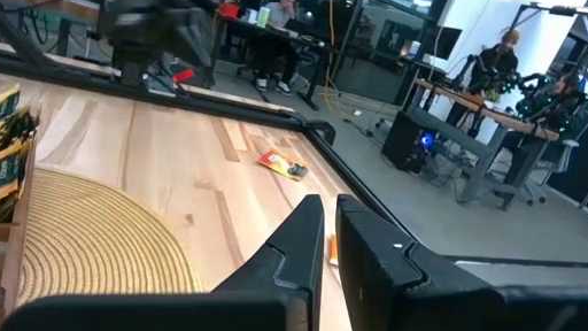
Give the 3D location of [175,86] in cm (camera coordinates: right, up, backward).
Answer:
(-24.1, 16.0, -75.6)

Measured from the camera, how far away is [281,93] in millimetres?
4629

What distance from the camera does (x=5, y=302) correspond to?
19.5cm

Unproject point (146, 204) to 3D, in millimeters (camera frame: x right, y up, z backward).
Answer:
(-162, -42, -413)

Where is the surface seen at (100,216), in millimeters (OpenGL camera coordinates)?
(-189, -50, -368)

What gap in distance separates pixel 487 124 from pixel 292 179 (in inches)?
133.26

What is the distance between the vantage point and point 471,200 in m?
3.295

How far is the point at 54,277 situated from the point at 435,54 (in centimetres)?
374.8

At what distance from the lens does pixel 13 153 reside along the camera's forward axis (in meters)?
0.275

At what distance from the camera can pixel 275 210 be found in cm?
48.9

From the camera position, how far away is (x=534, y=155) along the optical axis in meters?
3.335

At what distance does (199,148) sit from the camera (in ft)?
1.936

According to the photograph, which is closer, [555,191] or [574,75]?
[574,75]

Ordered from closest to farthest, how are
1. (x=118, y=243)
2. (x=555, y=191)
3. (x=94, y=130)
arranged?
(x=118, y=243) < (x=94, y=130) < (x=555, y=191)

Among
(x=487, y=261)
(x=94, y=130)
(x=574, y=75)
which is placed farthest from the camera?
(x=574, y=75)

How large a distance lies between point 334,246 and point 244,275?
40.2cm

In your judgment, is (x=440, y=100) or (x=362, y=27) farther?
(x=362, y=27)

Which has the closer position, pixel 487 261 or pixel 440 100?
pixel 487 261

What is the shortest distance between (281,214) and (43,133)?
0.323m

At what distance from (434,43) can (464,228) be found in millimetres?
1771

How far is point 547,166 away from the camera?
3.549 metres

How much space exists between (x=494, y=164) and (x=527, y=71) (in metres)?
1.101

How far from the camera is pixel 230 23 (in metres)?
3.938
